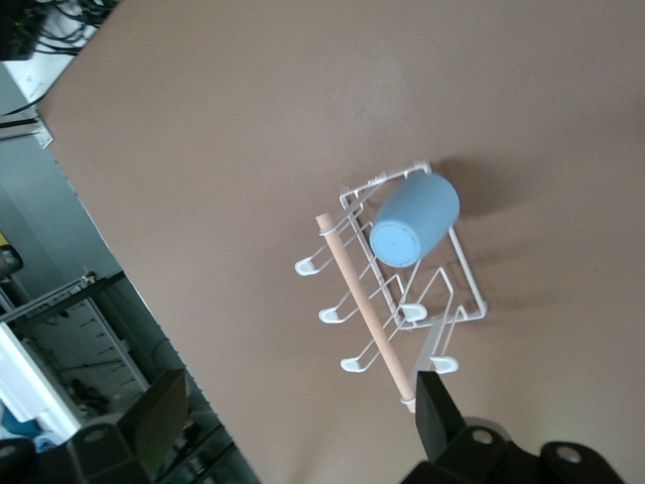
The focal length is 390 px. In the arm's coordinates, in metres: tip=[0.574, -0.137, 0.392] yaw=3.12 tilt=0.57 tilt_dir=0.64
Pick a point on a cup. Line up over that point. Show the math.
Cup: pixel (414, 220)
Going straight down, the gripper lands at: (450, 189)
Gap right in the image ≈ -0.016 m
Gap up in the image ≈ -0.007 m
Image right, in the arm's axes = (cos(yaw), sin(yaw)) = (cos(3.12), sin(3.12)) = (-1.000, 0.022)
Image up, in the arm's axes = (-sin(yaw), cos(yaw)) = (-0.022, -1.000)
Move = gap right × image right + gap up × image up = -0.016 × (-1.000, 0.022) + (-0.007) × (-0.022, -1.000) = (0.016, 0.007) m
Goal = tip + move = (0.574, -0.137) + (0.016, 0.007) = (0.590, -0.130) m
Distance to move = √(0.016² + 0.007²) = 0.017 m
Lined up before the move (within 0.02 m)? 0.017 < 0.02, so yes
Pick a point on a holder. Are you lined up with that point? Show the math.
Holder: pixel (355, 292)
Going straight down, the gripper lands at: (450, 189)
Gap right in the image ≈ -0.066 m
Gap up in the image ≈ -0.087 m
Image right, in the arm's axes = (cos(yaw), sin(yaw)) = (cos(3.12), sin(3.12)) = (-1.000, 0.022)
Image up, in the arm's axes = (-sin(yaw), cos(yaw)) = (-0.022, -1.000)
Move = gap right × image right + gap up × image up = -0.066 × (-1.000, 0.022) + (-0.087) × (-0.022, -1.000) = (0.068, 0.086) m
Goal = tip + move = (0.574, -0.137) + (0.068, 0.086) = (0.642, -0.051) m
Distance to move = √(0.068² + 0.086²) = 0.110 m
Lined up (within 0.02 m)? 0.110 ≥ 0.02, so no
